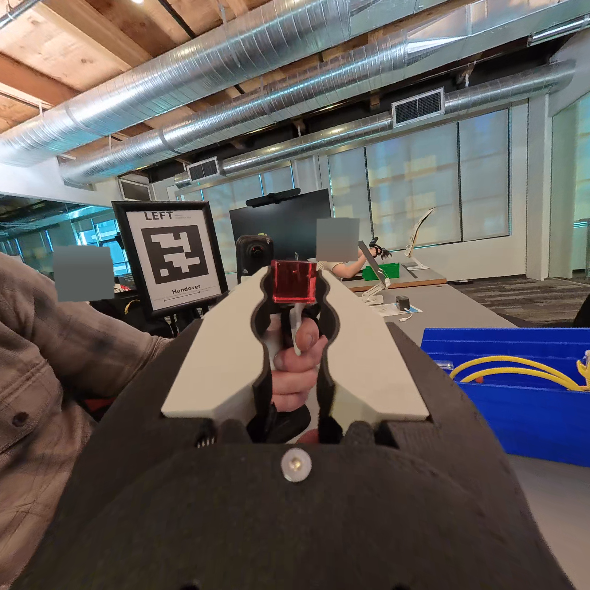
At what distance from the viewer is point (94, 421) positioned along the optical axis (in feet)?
1.244

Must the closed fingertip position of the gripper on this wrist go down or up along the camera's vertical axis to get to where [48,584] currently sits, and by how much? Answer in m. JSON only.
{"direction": "down", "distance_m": 0.059}

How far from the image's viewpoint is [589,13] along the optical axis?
234.2 cm

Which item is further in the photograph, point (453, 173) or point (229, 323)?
point (453, 173)

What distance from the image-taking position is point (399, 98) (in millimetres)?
3925

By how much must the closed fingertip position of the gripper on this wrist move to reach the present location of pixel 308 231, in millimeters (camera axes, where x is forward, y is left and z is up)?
(3679, -206, 967)

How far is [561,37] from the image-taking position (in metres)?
3.296

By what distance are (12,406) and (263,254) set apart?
0.982 feet

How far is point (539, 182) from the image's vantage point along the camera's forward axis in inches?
150.98

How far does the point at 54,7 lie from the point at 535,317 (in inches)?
203.69

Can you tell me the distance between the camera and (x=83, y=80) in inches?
122.09

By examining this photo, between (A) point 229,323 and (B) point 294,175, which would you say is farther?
(B) point 294,175

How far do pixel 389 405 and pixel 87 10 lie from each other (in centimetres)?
388.6

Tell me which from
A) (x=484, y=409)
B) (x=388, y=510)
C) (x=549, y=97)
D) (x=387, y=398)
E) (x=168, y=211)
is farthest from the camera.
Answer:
(x=549, y=97)

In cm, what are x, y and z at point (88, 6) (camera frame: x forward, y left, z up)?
(224.9, 187.2, 261.8)

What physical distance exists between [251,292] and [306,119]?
5326 millimetres

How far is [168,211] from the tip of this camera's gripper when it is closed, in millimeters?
681

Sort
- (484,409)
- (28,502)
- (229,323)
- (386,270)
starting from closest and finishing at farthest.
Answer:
(229,323) < (28,502) < (484,409) < (386,270)

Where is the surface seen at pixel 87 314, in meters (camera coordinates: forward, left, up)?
(0.363, 0.304, -0.028)

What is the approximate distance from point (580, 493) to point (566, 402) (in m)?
0.093

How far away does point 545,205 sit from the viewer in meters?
3.806

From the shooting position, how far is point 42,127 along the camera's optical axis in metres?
2.993

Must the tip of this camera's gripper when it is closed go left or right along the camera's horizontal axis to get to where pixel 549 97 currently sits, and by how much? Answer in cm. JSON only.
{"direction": "right", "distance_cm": 369.9}

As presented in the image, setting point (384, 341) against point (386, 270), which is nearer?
point (384, 341)

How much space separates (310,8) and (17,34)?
2902 mm

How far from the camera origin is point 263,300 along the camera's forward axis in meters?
0.105

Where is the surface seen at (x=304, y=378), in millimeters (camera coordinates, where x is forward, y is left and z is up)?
(235, -9, -79)
